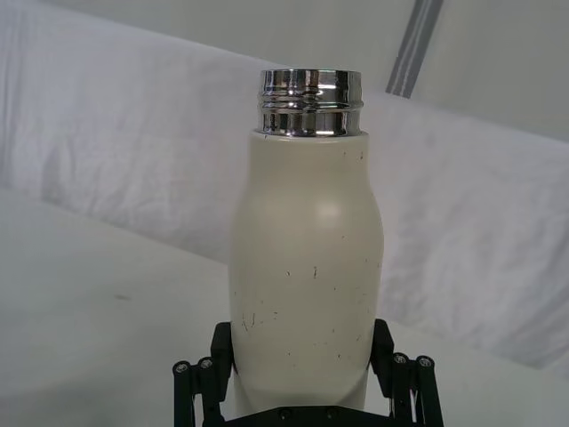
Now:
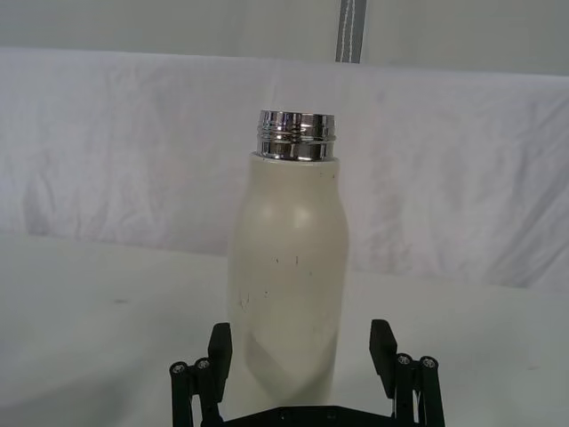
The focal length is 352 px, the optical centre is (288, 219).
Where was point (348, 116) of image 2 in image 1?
[392, 152]
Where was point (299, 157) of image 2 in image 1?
moved
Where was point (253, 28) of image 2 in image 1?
[311, 40]
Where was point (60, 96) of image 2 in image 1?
[106, 69]
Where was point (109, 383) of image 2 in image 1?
[96, 394]
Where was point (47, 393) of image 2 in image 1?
[28, 392]
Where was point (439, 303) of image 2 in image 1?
[449, 369]
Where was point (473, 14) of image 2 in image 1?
[537, 74]
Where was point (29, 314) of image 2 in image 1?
[27, 292]
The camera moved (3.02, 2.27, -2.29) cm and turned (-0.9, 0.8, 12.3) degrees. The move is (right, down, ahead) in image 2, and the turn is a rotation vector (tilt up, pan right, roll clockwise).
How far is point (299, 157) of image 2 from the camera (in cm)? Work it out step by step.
In image 1: it moved, so can't triangulate
Depth by eye ≈ 16.5 cm
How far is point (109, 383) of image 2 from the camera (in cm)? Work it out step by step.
In image 1: (96, 394)
Lens distortion: small
Without the rotation = (96, 394) rotated by (0.9, -0.8, -12.3) degrees = (132, 426)
Parallax in y = 426 − 383 = 43 px
Pixels from centre = 426 − 219 = 207 px
Depth = (focal length × move down − pixels from centre × move ahead) ÷ parallax = (352 × 2.27 − 207 × (-2.29)) ÷ 43 = (799.04 − (-474.03)) ÷ 43 = 1273.07 ÷ 43 = 29.6 cm
